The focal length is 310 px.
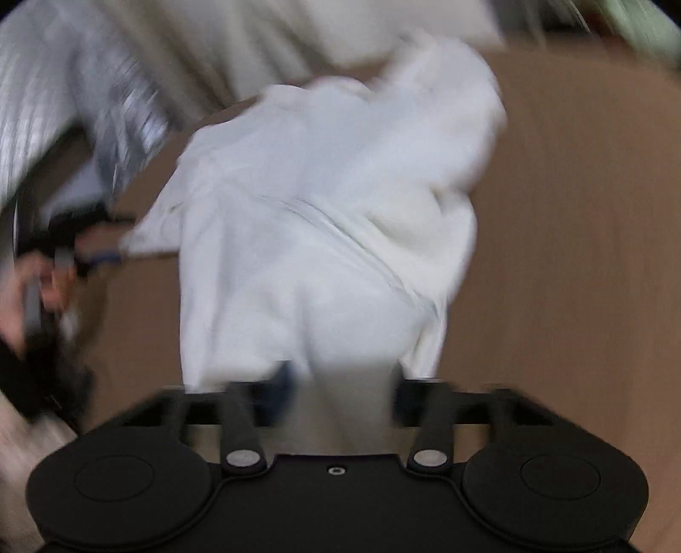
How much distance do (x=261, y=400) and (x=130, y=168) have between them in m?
1.42

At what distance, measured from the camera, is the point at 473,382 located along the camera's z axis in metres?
0.17

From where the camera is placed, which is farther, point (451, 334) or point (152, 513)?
point (451, 334)

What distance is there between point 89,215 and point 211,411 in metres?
0.37

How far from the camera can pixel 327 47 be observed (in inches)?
27.12

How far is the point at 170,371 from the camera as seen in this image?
0.26 m

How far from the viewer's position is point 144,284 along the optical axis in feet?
1.15

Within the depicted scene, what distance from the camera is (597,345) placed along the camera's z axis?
143 millimetres

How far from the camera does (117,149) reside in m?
1.03

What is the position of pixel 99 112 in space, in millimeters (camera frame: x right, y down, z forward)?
(-1010, -746, 919)

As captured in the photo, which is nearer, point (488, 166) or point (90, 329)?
point (488, 166)

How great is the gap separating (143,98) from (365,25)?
40.79 inches

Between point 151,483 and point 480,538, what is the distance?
5.6 centimetres

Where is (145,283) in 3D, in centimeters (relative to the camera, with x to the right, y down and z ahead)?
(-24.2, -0.6, 35.2)

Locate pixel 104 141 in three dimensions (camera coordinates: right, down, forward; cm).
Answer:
(-99.0, -62.1, 98.0)

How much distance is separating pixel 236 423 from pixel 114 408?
0.31 metres

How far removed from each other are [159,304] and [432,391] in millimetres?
322

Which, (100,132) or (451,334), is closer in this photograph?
(451,334)

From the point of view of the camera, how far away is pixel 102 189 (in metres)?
1.07

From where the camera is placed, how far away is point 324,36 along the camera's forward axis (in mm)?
669

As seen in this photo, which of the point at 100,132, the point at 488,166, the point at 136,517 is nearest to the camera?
the point at 136,517

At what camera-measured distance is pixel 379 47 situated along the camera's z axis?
2.174 ft

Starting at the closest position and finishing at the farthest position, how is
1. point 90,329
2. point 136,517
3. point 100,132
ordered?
point 136,517
point 90,329
point 100,132
